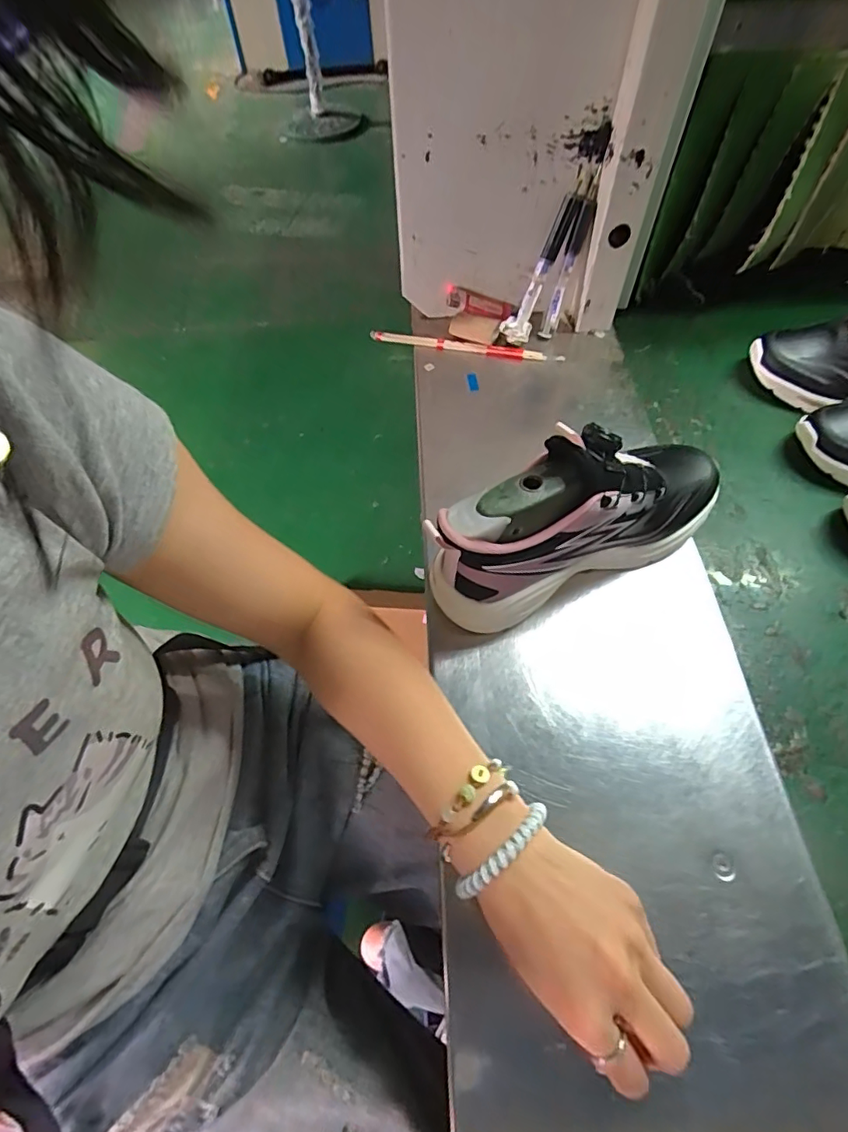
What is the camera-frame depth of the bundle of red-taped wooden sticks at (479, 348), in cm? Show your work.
Edges: (369, 336), (565, 360)
Actual span parallel to the image plane ≈ 22.2 cm
Apparent span = √((565 − 369)² + (360 − 336)²) = 197 px
Focal length ≈ 530 px
Distance from the camera = focal length × actual span / apparent span = 530 × 22.2 / 197 = 59.7 cm
